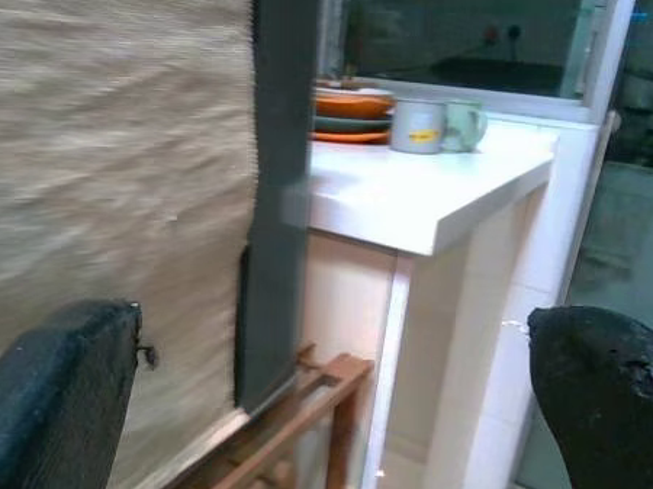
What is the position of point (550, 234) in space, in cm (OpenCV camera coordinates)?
(39.9, -1.8, 107.2)

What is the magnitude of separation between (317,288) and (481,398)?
66.3cm

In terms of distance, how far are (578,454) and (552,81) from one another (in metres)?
1.17

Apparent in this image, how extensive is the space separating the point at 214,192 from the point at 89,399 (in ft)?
0.95

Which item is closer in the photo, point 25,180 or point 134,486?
point 25,180

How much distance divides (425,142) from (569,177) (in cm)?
27.4

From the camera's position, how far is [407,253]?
0.60m

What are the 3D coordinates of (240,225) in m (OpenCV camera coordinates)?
(-0.058, -0.013, 0.395)

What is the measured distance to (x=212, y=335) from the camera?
0.40m

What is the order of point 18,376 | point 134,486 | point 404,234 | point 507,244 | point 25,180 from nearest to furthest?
point 18,376 → point 25,180 → point 134,486 → point 404,234 → point 507,244

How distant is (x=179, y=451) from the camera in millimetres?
389

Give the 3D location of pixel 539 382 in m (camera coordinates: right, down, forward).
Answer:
(0.036, 0.023, 0.100)

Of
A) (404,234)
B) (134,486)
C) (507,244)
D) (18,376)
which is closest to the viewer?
(18,376)

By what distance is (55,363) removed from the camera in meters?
0.07

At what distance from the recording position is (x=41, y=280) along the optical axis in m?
0.26

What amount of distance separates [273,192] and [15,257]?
21.5 cm

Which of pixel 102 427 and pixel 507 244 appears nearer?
pixel 102 427

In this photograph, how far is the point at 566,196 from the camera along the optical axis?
41.27 inches

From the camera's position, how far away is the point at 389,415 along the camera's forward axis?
2.240 feet

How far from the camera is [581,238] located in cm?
121.1

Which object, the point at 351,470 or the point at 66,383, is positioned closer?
the point at 66,383

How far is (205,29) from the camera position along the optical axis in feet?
1.06

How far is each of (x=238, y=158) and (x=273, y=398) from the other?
0.768 feet
